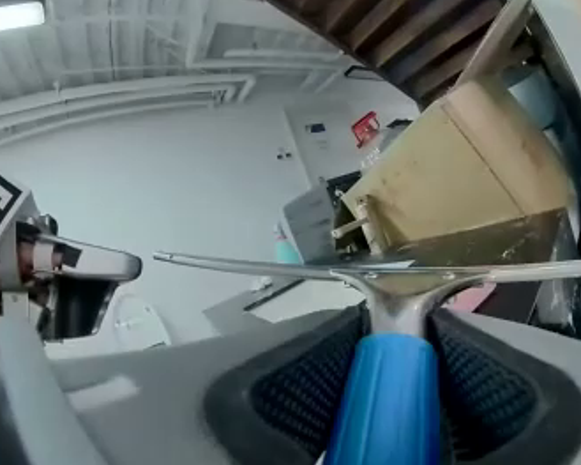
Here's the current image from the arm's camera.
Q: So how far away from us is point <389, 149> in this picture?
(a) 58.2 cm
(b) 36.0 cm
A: a
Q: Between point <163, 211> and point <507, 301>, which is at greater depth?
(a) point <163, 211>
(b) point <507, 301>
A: a
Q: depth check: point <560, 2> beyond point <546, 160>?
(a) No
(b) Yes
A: a
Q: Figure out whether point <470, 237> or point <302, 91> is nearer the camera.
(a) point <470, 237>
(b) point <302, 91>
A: a
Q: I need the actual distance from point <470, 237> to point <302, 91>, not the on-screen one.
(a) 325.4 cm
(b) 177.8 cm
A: a
